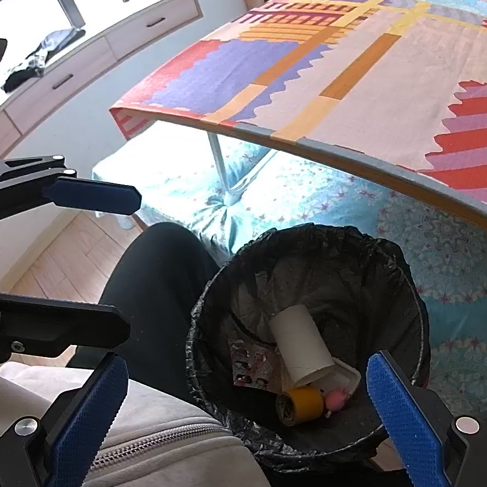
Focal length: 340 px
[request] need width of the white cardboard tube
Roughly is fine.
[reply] About 6 cm.
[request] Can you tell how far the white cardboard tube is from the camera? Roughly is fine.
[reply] Maybe 40 cm.
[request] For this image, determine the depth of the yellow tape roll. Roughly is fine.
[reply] Close to 37 cm.
